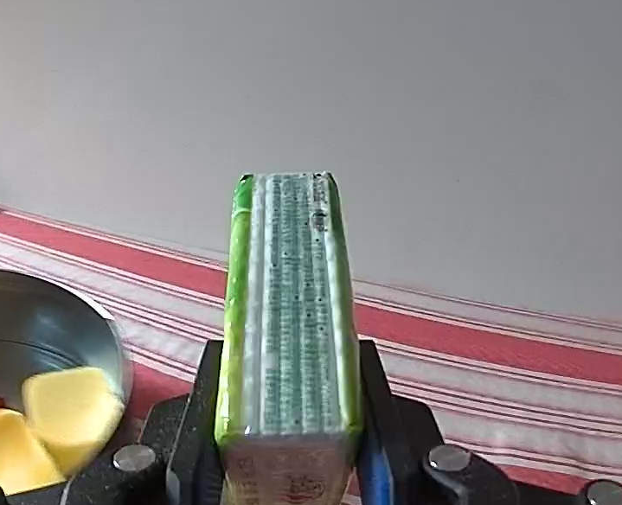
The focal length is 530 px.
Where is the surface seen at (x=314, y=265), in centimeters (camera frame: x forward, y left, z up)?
(11.8, -0.1, -0.3)

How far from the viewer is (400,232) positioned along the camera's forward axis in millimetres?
533

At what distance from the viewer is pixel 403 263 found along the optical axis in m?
0.54

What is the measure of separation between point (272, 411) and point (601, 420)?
0.36 m

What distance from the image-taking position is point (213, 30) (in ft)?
1.64

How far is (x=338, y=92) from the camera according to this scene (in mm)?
496

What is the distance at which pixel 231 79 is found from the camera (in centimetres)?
51.5

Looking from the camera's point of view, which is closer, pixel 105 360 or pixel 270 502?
pixel 270 502

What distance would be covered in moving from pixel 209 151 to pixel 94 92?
0.16 meters

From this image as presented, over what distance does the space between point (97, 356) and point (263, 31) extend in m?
0.34

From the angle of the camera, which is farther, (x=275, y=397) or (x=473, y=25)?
(x=473, y=25)

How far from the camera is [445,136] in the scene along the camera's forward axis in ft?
1.60

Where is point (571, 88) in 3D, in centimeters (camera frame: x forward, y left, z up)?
(44.0, -24.6, 14.9)

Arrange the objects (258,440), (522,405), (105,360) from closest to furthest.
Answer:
(258,440), (105,360), (522,405)

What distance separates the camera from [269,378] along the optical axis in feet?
0.32

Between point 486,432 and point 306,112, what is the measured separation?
1.104ft

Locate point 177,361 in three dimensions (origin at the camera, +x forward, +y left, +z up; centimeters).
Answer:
(38.7, 9.9, -8.2)

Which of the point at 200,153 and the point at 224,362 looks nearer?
the point at 224,362

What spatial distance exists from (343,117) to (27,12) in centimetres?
41.2

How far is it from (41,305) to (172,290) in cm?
16.0

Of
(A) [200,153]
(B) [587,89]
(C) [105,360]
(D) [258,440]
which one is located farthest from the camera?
(A) [200,153]

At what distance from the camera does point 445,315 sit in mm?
503

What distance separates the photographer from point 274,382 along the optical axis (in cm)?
9.8
